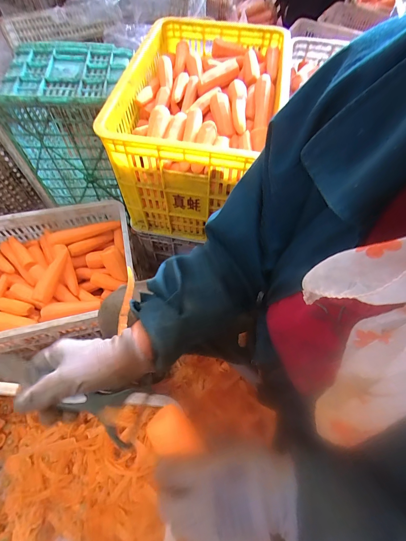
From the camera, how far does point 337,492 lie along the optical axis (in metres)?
0.229

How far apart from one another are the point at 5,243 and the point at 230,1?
77.60 inches

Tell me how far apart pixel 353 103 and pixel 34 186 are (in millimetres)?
1183

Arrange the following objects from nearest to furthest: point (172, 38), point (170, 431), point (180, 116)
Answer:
point (170, 431) → point (180, 116) → point (172, 38)

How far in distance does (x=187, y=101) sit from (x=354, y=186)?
0.578 m

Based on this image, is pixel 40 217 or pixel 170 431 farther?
pixel 40 217

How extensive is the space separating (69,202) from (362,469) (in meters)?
1.108

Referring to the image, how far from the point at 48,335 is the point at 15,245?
338mm

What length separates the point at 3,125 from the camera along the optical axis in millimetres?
758

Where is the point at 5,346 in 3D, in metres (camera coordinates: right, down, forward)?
(-0.505, 0.193, 0.674)

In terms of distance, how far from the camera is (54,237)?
778 millimetres

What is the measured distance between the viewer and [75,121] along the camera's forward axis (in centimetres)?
72.4

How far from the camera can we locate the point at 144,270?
3.325 feet

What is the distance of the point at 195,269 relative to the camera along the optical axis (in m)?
0.318

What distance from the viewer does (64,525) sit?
643 millimetres

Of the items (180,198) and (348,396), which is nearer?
(348,396)

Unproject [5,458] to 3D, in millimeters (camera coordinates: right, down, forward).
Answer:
(-532, 505, 711)

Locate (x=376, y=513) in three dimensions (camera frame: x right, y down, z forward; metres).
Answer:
(0.142, 0.199, 0.216)

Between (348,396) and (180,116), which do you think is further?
(180,116)

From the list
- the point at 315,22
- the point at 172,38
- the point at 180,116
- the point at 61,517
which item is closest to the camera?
the point at 180,116

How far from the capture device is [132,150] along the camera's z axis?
20.03 inches

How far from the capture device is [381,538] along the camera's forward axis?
0.211 metres

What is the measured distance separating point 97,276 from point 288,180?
26.12 inches
